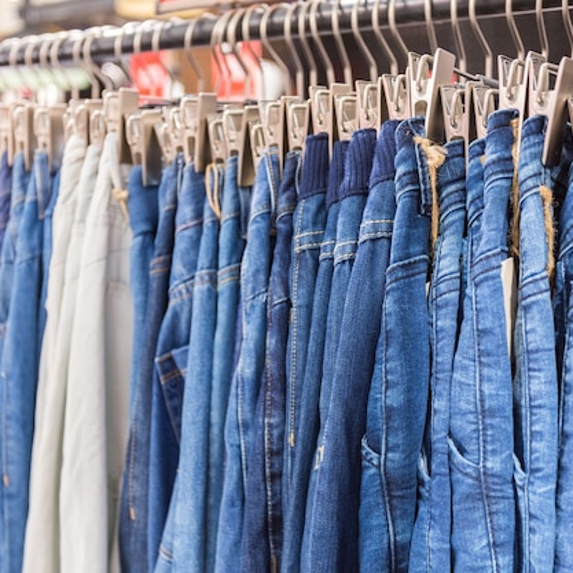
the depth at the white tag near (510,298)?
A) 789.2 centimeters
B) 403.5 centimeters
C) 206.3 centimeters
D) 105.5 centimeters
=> D)
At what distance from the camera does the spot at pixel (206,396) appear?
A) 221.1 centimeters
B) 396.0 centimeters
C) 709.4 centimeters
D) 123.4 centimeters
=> D)
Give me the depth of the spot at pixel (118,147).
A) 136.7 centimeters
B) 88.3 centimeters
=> A)
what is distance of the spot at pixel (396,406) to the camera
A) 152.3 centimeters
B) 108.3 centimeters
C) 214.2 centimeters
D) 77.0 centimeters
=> B)
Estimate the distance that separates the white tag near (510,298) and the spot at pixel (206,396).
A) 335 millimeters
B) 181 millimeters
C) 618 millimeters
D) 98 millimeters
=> A)
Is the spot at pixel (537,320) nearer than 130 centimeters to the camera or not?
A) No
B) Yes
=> B)
